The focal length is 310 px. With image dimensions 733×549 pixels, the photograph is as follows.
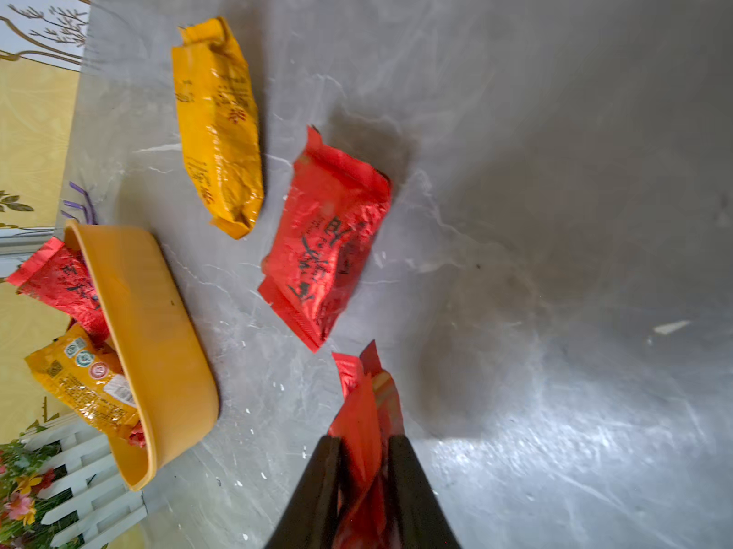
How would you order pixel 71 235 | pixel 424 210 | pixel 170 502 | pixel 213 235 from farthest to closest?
pixel 170 502, pixel 71 235, pixel 213 235, pixel 424 210

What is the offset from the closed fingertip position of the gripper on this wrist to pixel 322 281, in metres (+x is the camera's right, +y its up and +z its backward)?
(-0.018, 0.048, -0.050)

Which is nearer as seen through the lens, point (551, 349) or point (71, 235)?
point (551, 349)

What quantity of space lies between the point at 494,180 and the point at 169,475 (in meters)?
0.55

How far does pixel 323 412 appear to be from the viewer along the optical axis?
0.684 feet

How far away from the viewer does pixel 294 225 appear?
146 millimetres

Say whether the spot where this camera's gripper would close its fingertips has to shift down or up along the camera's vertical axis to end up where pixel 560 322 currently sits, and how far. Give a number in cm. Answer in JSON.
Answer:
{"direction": "up", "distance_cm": 3.4}

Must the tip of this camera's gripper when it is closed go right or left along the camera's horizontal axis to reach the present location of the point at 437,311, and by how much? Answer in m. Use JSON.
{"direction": "right", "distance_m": 0.036}

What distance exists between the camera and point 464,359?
14.4cm

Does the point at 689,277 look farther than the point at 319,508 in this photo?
Yes

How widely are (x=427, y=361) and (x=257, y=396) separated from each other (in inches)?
6.61

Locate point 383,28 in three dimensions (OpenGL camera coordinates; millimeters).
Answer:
(7, 106, -143)

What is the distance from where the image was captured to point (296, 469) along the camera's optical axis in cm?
23.8

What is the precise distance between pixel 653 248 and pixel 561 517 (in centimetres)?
10.6

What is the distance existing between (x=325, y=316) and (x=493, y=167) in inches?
3.89

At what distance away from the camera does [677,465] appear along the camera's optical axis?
10.6 cm

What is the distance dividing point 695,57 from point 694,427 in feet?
0.34

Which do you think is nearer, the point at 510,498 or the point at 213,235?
the point at 510,498

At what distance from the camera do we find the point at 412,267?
0.500 ft

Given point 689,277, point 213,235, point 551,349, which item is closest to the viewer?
point 689,277

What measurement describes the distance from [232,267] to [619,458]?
25.1cm

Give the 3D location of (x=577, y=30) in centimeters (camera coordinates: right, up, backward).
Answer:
(6.9, 7.5, -10.4)

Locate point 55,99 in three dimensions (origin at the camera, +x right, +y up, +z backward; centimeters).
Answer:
(-46.8, 24.4, -44.8)

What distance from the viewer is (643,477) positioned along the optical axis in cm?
11.2

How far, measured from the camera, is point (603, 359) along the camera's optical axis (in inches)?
4.46

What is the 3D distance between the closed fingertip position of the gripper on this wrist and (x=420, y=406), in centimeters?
7.5

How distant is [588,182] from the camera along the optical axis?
0.11 metres
